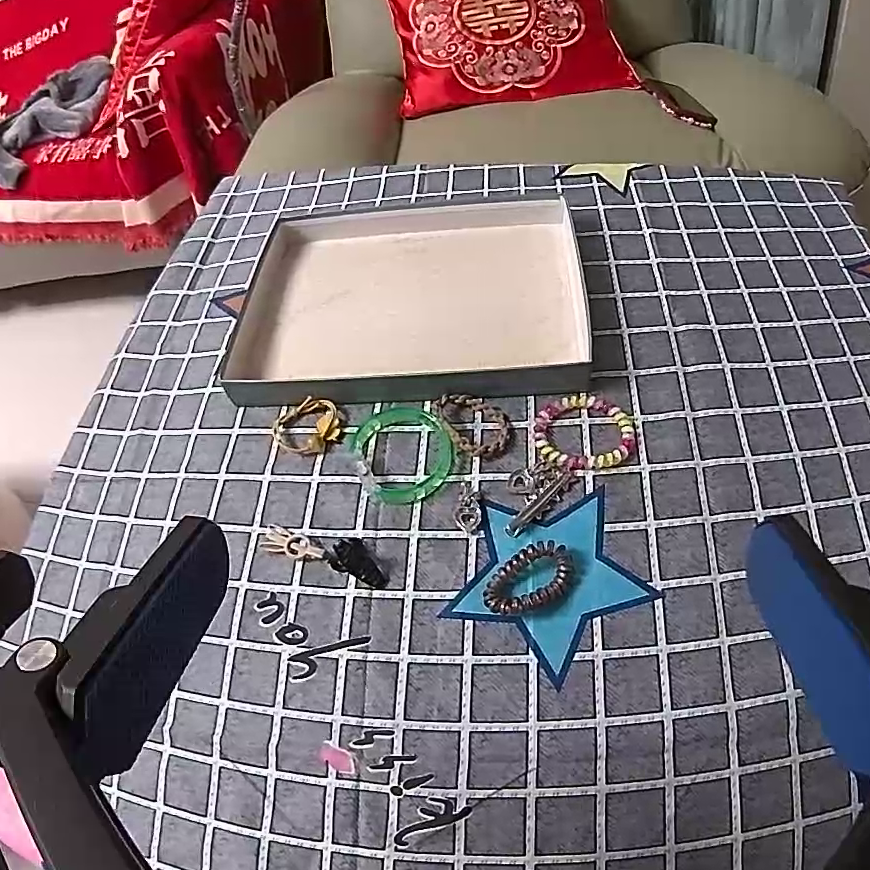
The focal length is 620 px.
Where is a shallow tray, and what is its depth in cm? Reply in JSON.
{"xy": [392, 303], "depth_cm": 53.9}
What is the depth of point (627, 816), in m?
0.265
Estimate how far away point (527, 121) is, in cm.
92.9
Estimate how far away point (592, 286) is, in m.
0.539
